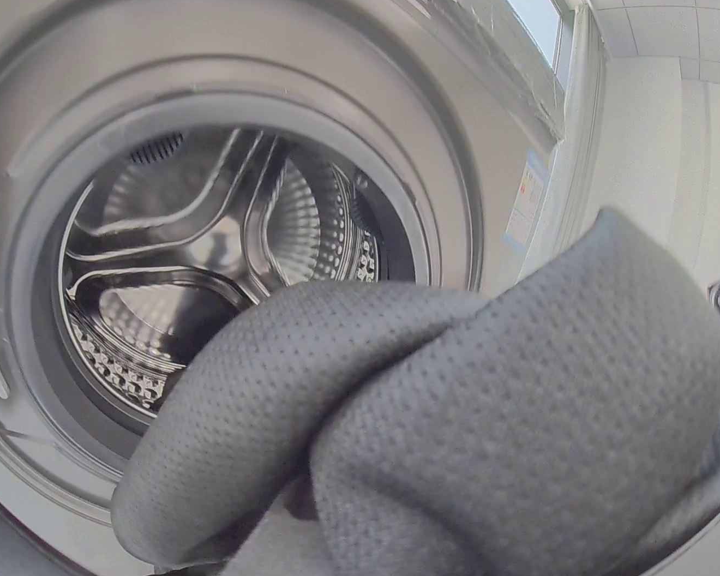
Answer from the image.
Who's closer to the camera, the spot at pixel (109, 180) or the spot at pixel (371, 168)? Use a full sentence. Of the two, the spot at pixel (109, 180) and the spot at pixel (371, 168), the one nearest the camera is the spot at pixel (371, 168).
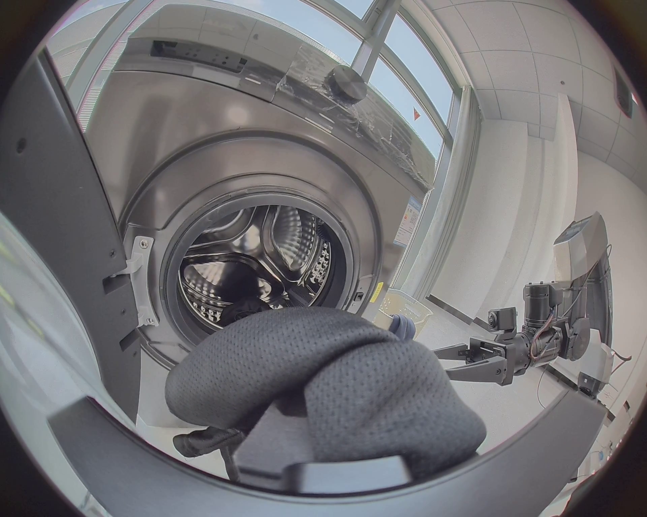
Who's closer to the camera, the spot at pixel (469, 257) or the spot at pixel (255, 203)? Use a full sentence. Of the two, the spot at pixel (469, 257) and the spot at pixel (255, 203), the one nearest the camera is the spot at pixel (255, 203).
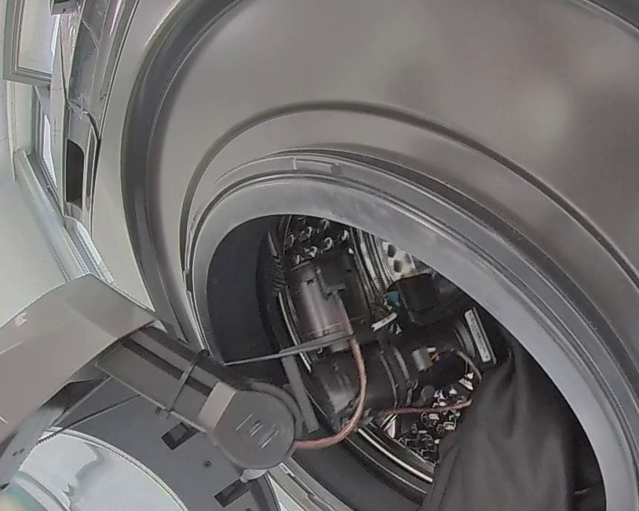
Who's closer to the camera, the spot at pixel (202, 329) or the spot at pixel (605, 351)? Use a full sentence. Of the two, the spot at pixel (202, 329) and the spot at pixel (605, 351), the one nearest the camera is the spot at pixel (605, 351).
